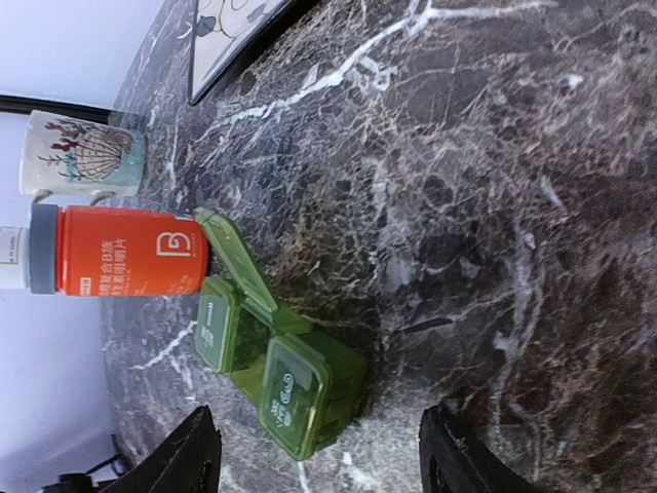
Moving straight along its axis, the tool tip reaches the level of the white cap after 61 mm.
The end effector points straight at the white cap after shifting 158 mm to the left and 33 mm up.
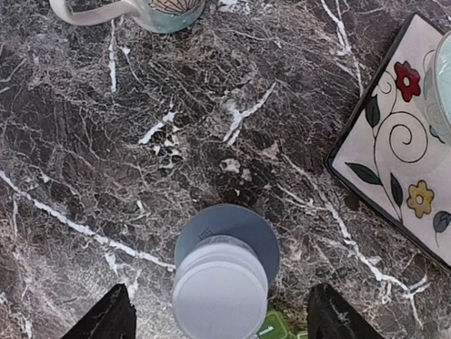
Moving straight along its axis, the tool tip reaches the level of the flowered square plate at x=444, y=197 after 136 mm.
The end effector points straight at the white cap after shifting 0 mm to the left and 13 mm up.
